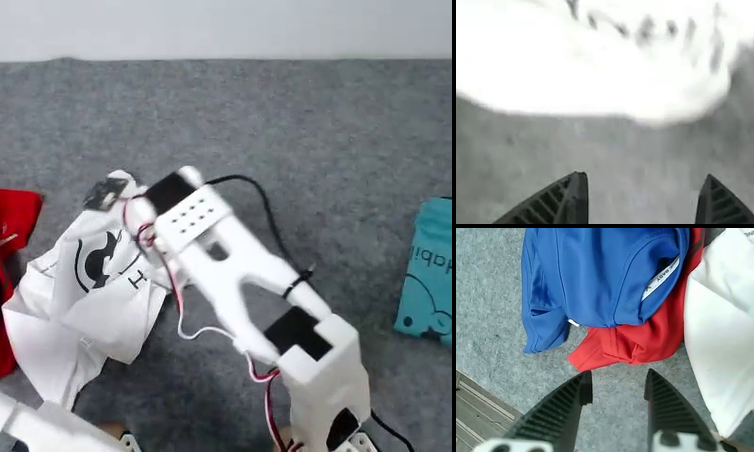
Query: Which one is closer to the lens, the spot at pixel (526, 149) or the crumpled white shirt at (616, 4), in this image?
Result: the crumpled white shirt at (616, 4)
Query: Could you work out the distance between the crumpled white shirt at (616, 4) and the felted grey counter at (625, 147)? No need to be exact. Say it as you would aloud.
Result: six centimetres
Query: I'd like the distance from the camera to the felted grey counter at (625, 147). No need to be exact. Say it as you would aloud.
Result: eighteen centimetres
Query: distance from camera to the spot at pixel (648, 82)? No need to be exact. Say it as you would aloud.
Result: sixteen centimetres
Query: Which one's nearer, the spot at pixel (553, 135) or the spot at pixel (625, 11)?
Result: the spot at pixel (625, 11)
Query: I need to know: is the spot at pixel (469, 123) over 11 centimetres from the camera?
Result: yes
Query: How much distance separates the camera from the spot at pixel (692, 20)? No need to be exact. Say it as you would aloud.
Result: fifteen centimetres
